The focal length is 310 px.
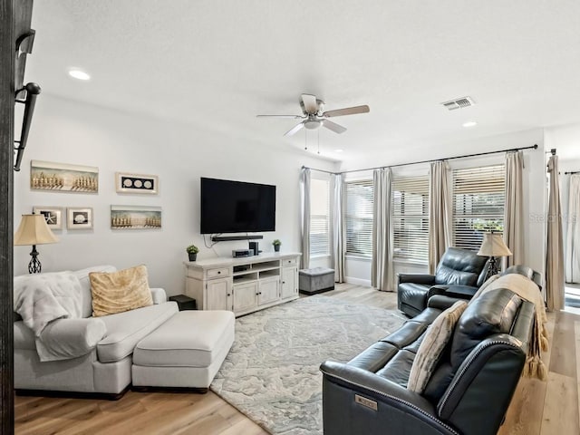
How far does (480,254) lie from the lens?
3.77m

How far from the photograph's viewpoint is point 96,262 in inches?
142

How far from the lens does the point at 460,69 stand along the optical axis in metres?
2.69

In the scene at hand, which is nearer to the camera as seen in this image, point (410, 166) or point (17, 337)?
point (17, 337)

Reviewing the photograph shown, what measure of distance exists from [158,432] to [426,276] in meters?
3.74

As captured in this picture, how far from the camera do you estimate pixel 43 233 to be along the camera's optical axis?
9.03 ft

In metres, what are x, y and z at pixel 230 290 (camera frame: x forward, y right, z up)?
(4.18, -0.81, -1.00)

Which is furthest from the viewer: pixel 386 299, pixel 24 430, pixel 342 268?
pixel 342 268

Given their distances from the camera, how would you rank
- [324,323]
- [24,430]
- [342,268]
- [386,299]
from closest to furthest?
[24,430]
[324,323]
[386,299]
[342,268]

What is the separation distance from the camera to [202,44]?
238 cm

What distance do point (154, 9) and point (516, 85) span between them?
10.7ft

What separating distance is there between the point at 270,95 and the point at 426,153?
346 cm

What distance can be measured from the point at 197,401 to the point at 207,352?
35 centimetres

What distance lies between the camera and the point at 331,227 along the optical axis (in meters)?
6.82

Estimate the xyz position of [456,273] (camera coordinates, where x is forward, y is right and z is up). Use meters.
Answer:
(4.25, 2.31, -0.77)

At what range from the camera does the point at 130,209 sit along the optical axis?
3877 mm

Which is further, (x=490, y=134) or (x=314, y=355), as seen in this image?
(x=490, y=134)

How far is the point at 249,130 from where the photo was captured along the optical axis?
14.9 feet

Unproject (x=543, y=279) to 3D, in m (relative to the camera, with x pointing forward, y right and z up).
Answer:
(4.45, 3.68, -0.90)

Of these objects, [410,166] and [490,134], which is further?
[410,166]

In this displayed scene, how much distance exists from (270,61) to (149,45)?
96 cm

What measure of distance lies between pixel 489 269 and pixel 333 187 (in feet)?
11.8

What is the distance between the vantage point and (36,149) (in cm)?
323
